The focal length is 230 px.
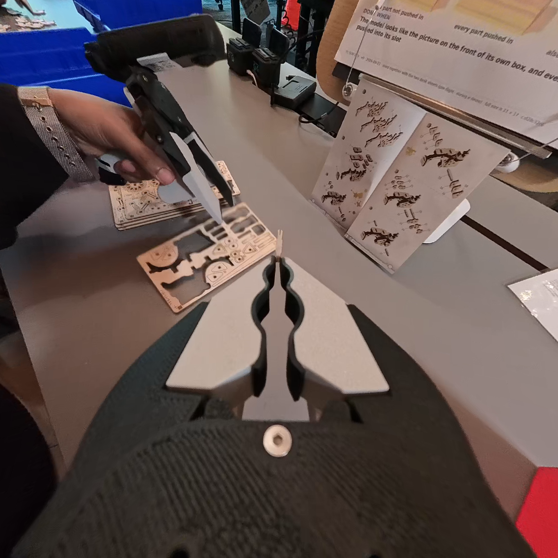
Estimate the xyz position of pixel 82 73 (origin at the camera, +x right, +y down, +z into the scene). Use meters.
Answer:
(-0.392, -0.411, 0.468)

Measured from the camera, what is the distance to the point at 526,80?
21.3 cm

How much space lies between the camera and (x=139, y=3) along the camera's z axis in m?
0.593

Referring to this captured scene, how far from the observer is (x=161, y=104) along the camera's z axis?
23.7cm

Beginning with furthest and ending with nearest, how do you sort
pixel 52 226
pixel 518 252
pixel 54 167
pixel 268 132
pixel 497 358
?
pixel 268 132, pixel 518 252, pixel 52 226, pixel 497 358, pixel 54 167

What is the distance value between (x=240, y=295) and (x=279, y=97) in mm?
609

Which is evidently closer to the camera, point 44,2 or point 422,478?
point 422,478

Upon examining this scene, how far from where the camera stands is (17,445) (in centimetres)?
23.5

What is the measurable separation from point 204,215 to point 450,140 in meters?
0.314

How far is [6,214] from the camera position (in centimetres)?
24.3

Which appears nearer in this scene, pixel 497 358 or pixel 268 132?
pixel 497 358

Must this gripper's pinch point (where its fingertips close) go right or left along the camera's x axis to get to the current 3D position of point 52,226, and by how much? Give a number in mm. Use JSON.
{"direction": "left", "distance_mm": 309}

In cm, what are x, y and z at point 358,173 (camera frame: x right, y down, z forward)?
(10.6, -14.0, 31.2)

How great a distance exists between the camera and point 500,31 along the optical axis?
213mm

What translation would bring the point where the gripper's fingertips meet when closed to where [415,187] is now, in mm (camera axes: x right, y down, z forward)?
(160, -93, 121)

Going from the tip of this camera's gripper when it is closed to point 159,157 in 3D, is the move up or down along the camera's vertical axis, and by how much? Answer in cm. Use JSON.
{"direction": "up", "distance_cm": 11.6}

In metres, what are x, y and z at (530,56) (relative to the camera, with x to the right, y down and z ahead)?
(0.224, -0.198, 0.208)

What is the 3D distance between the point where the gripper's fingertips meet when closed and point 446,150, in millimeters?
234

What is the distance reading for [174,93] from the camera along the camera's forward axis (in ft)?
1.767

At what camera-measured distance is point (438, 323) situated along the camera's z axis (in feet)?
0.953

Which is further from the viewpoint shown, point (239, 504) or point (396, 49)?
point (396, 49)

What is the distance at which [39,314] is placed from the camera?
0.257m

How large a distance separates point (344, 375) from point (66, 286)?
0.341 metres

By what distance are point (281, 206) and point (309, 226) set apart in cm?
5.9

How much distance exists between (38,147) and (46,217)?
13.7cm

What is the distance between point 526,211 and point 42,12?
1394 mm

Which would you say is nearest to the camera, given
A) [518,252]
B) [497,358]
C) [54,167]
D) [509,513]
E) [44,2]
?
[509,513]
